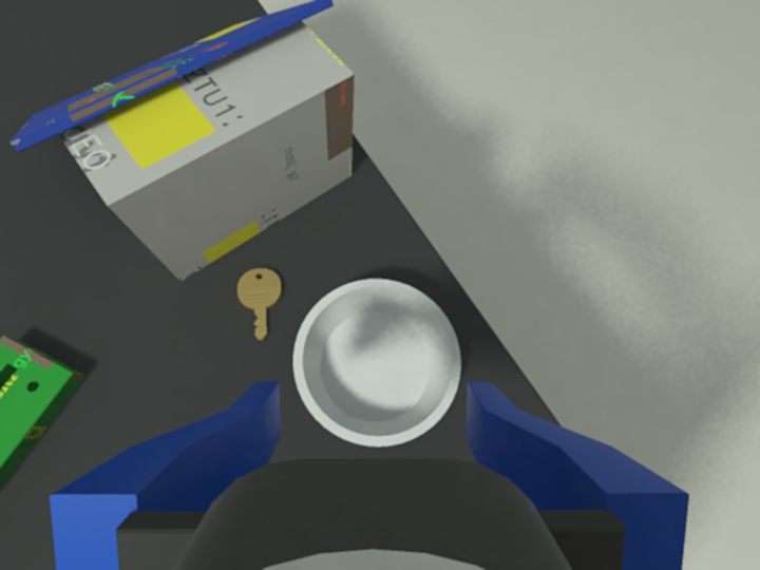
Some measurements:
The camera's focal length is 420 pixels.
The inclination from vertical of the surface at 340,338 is 90 deg.
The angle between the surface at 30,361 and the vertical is 90 deg.
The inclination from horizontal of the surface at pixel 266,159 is 90 deg.
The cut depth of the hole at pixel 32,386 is 4 millimetres.
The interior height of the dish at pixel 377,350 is 21 millimetres.
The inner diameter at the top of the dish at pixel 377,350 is 76 millimetres.
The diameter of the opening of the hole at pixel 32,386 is 5 millimetres.
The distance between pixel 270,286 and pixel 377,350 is 72 millimetres.
